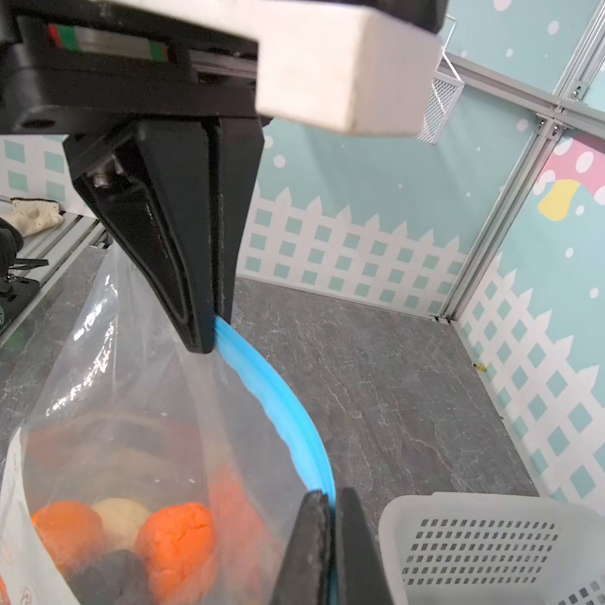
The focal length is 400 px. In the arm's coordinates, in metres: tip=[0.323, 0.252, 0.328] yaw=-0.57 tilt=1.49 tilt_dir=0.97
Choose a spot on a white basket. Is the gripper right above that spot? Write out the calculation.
White basket: pixel (517, 580)
Where the gripper would land: (327, 519)
Offset right in the image ≈ 0.309 m
Offset up in the image ≈ 0.152 m (measured parallel to the ground, though from here the point appears below the landing spot)
Image right, in the arm's axes = (cos(yaw), sin(yaw)) = (cos(-0.57), sin(-0.57)) = (0.842, -0.540)
Image up, in the arm's axes = (-sin(yaw), cos(yaw)) = (0.540, 0.842)
Move = offset right × image right + offset up × image up = 0.309 × (0.842, -0.540) + 0.152 × (0.540, 0.842) = (0.342, -0.039) m
Target = tip + move = (0.323, 0.252) + (0.342, -0.039) = (0.665, 0.213) m
Length of the move = √(0.342² + (-0.039)²) = 0.344 m
Lined up (within 0.02 m)? 0.344 ≥ 0.02, so no
